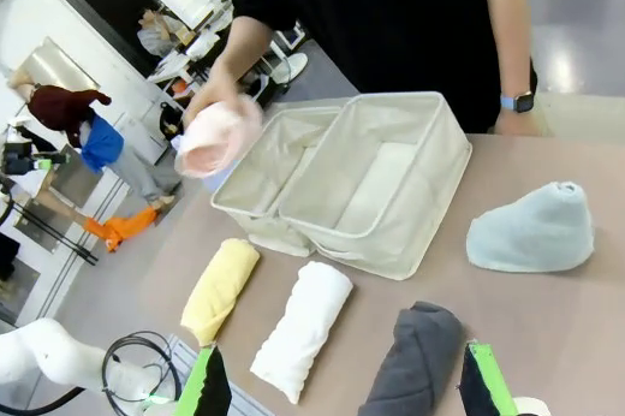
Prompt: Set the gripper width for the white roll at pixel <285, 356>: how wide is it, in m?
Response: 0.078 m

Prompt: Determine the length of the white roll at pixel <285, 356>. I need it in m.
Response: 0.204 m

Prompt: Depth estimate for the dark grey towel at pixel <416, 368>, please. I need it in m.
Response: 0.521 m

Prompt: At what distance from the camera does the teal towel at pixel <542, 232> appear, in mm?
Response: 461 mm

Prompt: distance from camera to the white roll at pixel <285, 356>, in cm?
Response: 63.9 cm

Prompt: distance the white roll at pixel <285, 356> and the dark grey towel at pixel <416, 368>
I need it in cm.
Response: 21.7 cm

